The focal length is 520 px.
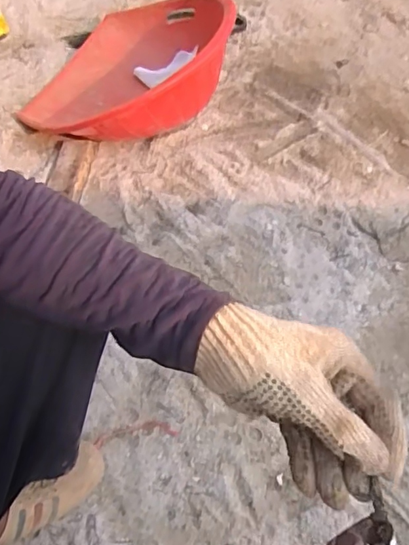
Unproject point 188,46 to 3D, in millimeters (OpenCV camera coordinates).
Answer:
(-40, -493, 1117)

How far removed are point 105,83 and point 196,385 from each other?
739mm

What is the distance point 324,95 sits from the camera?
1121 millimetres

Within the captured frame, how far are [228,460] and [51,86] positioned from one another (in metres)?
0.917

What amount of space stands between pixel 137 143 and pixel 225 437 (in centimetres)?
61.6

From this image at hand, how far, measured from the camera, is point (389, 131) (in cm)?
107.8

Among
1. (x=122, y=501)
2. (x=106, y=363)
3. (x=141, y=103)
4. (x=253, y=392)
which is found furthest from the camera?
(x=141, y=103)

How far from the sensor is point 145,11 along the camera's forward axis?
123.5 centimetres

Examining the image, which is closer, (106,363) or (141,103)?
(106,363)

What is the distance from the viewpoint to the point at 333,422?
1.072 feet

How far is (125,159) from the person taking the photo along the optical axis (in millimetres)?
1049

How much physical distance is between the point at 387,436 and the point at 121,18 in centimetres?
122.9

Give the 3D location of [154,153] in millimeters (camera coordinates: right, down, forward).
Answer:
(-107, -243, 1040)

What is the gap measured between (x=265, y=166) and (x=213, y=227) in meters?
0.177

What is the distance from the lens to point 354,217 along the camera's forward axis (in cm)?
96.8

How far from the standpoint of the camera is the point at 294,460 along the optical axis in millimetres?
361

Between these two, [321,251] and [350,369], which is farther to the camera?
[321,251]

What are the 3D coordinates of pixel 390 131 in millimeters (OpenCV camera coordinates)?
(362, -281, 1076)

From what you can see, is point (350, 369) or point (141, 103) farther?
point (141, 103)

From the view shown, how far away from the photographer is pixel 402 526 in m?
0.683

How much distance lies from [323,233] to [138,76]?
55.7 centimetres

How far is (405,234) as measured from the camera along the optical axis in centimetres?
95.5

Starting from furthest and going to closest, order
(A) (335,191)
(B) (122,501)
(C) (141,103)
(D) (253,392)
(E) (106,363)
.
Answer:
(A) (335,191), (C) (141,103), (E) (106,363), (B) (122,501), (D) (253,392)
